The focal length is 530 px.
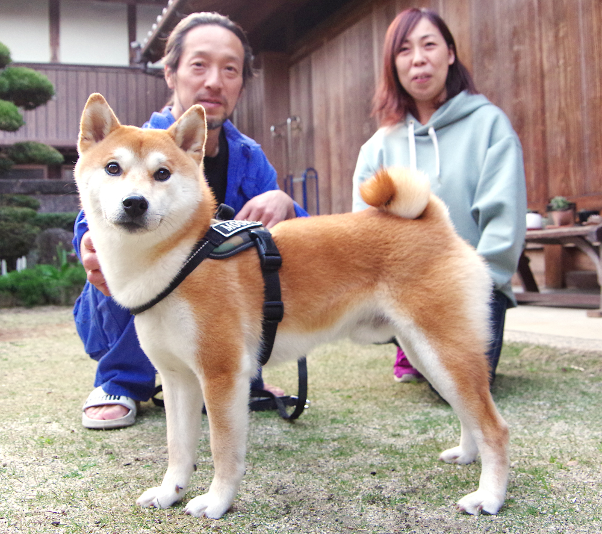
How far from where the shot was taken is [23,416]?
222 centimetres

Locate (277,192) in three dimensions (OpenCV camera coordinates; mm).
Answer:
(-101, -322, 2303)

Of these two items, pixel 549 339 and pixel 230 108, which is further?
pixel 549 339

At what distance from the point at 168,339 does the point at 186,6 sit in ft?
19.8

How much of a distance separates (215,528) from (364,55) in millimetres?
6199

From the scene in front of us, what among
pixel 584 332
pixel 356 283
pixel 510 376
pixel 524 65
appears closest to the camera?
pixel 356 283

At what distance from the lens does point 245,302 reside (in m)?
1.53

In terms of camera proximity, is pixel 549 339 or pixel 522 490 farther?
pixel 549 339

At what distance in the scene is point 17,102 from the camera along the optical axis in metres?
7.01

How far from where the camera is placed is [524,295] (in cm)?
475

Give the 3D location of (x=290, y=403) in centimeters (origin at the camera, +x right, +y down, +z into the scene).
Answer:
(-5, 61, 237)

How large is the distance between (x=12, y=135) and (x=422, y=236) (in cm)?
1087

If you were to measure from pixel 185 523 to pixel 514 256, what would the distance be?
1.72m

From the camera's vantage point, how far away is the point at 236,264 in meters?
1.56

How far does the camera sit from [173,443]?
1.55 m

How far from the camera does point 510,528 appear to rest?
1.33 metres

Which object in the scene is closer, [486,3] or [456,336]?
[456,336]

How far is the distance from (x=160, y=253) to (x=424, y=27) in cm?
175

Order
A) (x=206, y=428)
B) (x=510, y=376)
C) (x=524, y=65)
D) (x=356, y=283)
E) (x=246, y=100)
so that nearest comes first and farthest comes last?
(x=356, y=283)
(x=206, y=428)
(x=510, y=376)
(x=524, y=65)
(x=246, y=100)

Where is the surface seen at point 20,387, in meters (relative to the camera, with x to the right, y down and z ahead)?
(-1.43, 0.61, 2.70)

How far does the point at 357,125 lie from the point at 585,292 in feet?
11.4

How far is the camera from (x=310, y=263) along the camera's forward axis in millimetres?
1643

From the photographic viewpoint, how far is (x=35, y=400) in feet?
8.12
